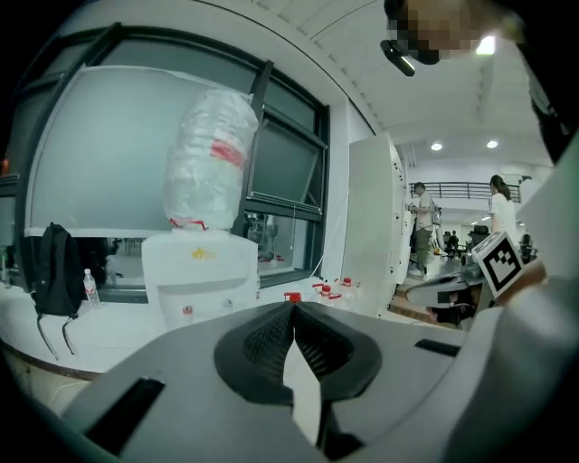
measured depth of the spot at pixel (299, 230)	1560 millimeters.
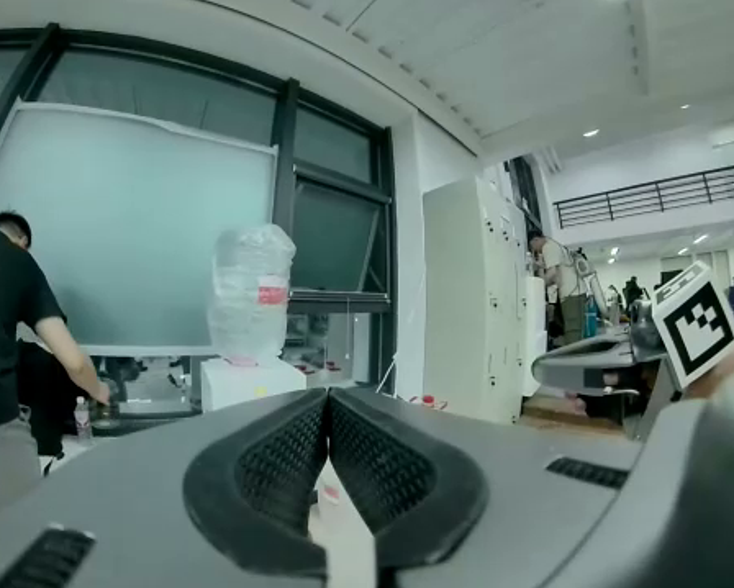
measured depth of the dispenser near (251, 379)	664 millimeters.
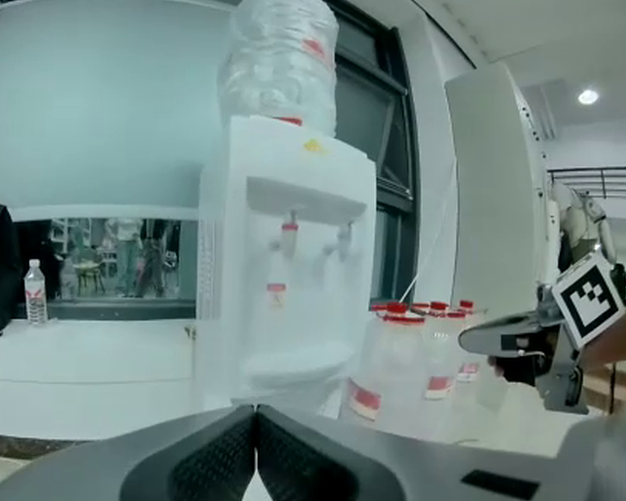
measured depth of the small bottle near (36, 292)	393 millimeters.
